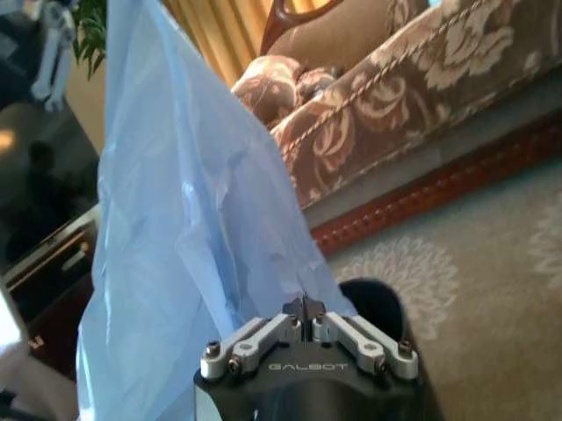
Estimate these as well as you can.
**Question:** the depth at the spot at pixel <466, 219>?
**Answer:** Roughly 87.4 cm.

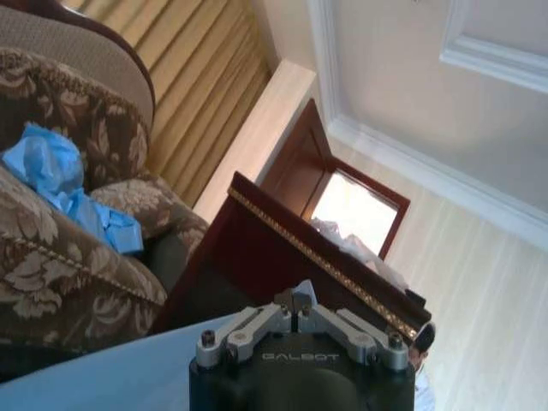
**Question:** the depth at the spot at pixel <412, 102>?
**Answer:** Roughly 254.0 cm.

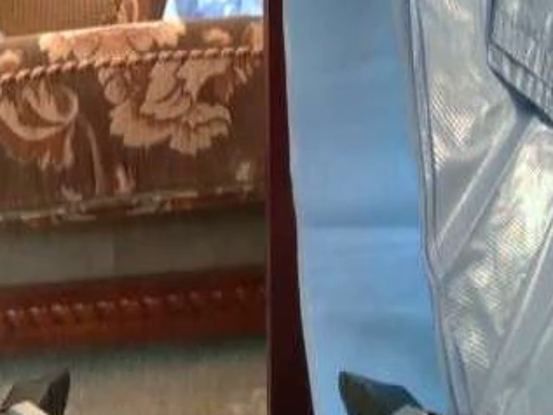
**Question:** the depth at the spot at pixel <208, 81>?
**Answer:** Roughly 86.0 cm.

